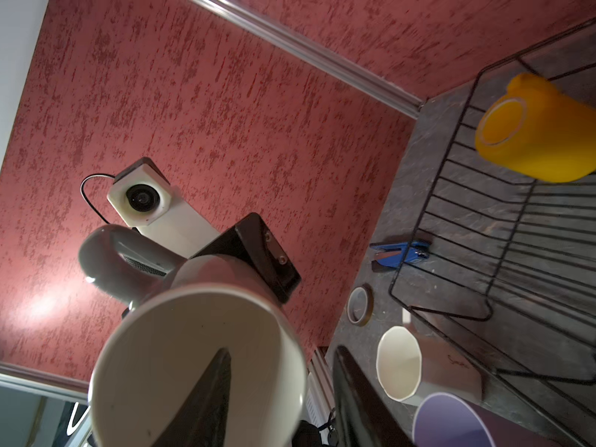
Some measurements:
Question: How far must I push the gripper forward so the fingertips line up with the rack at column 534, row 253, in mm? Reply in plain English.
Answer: The axial distance from the jaws to the rack at column 534, row 253 is 202mm.

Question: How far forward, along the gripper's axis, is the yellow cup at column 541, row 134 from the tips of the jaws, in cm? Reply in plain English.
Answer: The approach depth from the fingertips to the yellow cup at column 541, row 134 is about 20.6cm.

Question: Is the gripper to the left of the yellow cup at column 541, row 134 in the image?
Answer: Yes

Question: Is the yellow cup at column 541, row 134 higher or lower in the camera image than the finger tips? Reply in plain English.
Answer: The yellow cup at column 541, row 134 is higher in the camera image.

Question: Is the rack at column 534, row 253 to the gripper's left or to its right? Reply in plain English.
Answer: In the photo, the rack at column 534, row 253 is found to the right of the gripper.

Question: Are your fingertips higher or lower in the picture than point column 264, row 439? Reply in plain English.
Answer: The fingertips are higher in the picture.

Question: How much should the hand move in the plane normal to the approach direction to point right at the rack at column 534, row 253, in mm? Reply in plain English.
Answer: Aligning the claw with the rack at column 534, row 253 in gripper coordinates takes 331mm to the right and 96mm down.

